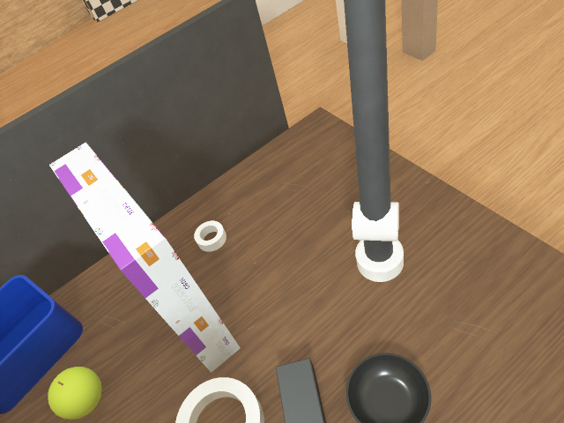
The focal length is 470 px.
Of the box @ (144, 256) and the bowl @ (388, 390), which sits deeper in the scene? the bowl
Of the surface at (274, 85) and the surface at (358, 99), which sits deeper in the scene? the surface at (274, 85)
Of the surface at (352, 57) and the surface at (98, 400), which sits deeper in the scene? the surface at (98, 400)
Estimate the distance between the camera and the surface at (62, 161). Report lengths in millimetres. 590 millimeters
